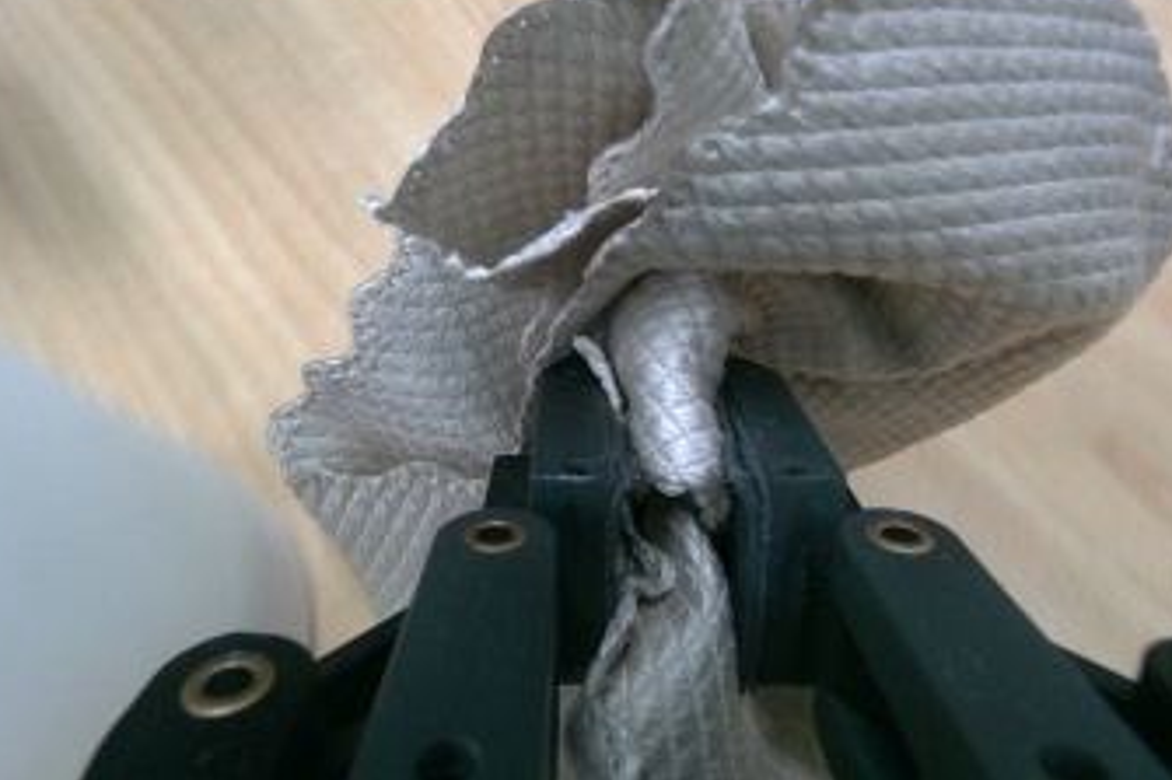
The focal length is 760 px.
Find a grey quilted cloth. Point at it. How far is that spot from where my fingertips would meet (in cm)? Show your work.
Where the fingertips would meet: pixel (650, 410), depth: about 11.2 cm
Grey quilted cloth: pixel (844, 180), depth: about 7.5 cm
Forward = object depth - fingertip depth = 7.5 - 11.2 = -3.7 cm
Right of the fingertips: about 1.6 cm
Down from the fingertips: about -2.5 cm
Straight-line distance = sqrt(forward^2 + right^2 + down^2) = sqrt((-3.7)^2 + 1.6^2 + (-2.5)^2) = 4.7 cm
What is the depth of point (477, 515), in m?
0.07
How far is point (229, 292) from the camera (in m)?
0.20
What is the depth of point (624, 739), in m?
0.07
